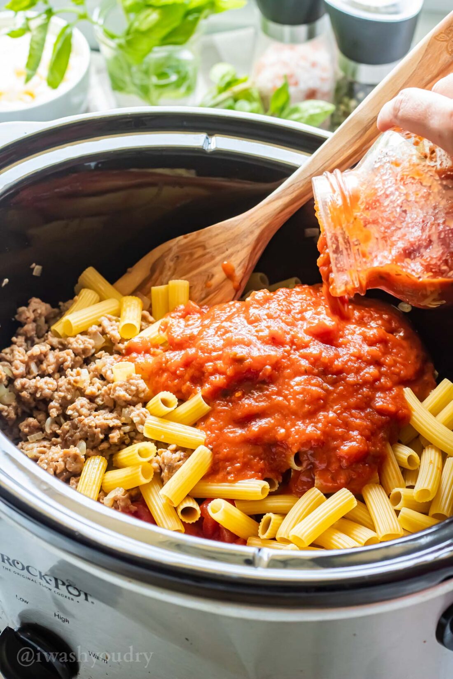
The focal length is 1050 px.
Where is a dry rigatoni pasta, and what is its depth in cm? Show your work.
Location: (232, 489)
Opposite edges: (191, 490), (268, 489)
Apparent size = √((268 − 191)² + (490 − 489)²) = 77 px
True size ≈ 4.3 cm
Depth = focal length × true size / apparent size = 1050 × 4.3 / 77 = 58.6 cm
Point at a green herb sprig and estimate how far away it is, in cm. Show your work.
Location: (253, 100)
Opposite edges: (211, 87), (327, 116)
Apparent size = √((327 − 211)² + (116 − 87)²) = 120 px
True size ≈ 9.5 cm
Depth = focal length × true size / apparent size = 1050 × 9.5 / 120 = 83.1 cm
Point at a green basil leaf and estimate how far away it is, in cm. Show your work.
Location: (36, 44)
Opposite edges: (27, 82), (47, 9)
Apparent size = √((47 − 27)² + (82 − 9)²) = 76 px
True size ≈ 5.5 cm
Depth = focal length × true size / apparent size = 1050 × 5.5 / 76 = 76.0 cm
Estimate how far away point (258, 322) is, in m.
0.63
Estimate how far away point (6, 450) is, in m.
0.51
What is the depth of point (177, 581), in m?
0.47
